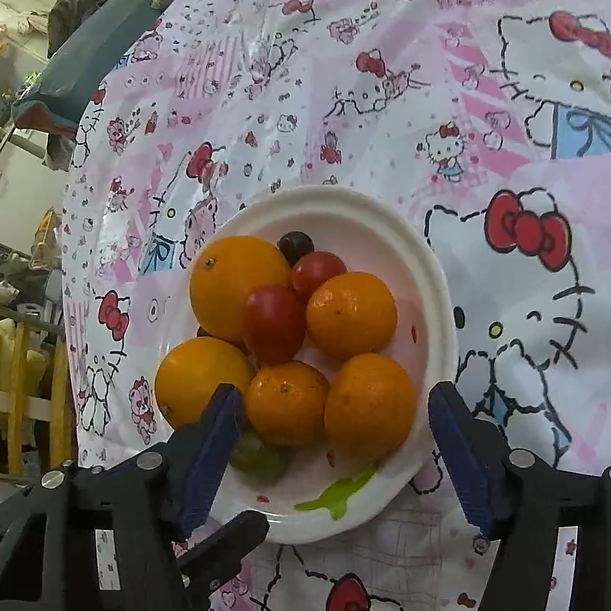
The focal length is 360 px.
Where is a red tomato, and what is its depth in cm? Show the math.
Pixel: (273, 318)
Endpoints: (274, 284), (274, 364)
Apparent size = 364 - 284 = 80 px
Actual size: about 3.8 cm
Distance from the camera = focal length * actual size / apparent size = 360 * 3.8 / 80 = 17.1 cm
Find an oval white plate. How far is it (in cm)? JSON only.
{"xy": [348, 224], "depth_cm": 19.2}
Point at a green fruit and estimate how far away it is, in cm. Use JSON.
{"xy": [263, 461], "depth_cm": 16.9}
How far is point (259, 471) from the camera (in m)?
0.17
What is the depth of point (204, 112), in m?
0.33
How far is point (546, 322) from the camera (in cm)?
12.7
